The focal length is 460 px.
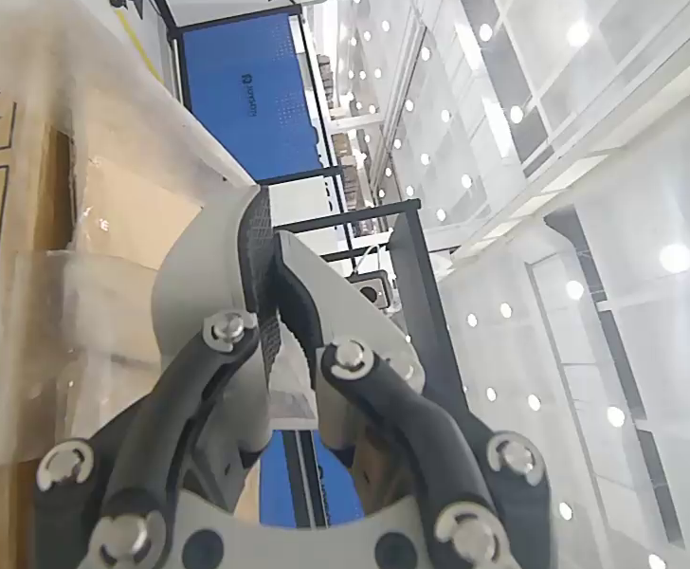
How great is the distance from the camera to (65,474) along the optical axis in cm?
7.0

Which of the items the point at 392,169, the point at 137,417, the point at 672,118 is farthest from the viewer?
the point at 392,169

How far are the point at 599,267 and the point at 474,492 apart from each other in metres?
5.81

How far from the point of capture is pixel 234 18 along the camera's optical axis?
3485 millimetres

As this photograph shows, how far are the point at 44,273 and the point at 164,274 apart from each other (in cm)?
4.0

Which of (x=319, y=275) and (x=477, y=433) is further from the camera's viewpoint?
(x=319, y=275)

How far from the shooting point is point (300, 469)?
3.137ft

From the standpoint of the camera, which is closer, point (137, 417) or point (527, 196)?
point (137, 417)

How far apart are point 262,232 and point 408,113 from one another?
672.0 cm

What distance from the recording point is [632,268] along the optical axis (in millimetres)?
4854

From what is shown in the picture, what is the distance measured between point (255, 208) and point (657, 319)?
550.2 cm

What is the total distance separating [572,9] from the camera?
4.42m

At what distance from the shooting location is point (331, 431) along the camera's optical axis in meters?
0.09

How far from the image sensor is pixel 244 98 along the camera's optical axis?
3357 millimetres

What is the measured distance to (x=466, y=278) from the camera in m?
6.85

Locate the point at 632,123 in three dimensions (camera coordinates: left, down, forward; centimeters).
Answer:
(-283.0, -156.9, 447.5)

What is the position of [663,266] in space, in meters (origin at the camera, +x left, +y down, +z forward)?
(-3.093, -0.172, 4.591)

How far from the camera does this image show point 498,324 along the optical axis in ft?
21.04

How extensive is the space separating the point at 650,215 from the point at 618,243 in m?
0.42

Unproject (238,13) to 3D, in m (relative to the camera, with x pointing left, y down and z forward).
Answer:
(0.869, -2.228, 3.451)

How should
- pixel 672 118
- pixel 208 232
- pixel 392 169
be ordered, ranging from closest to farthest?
pixel 208 232
pixel 672 118
pixel 392 169

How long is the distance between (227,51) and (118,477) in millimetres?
3966

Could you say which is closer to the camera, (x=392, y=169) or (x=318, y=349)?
(x=318, y=349)
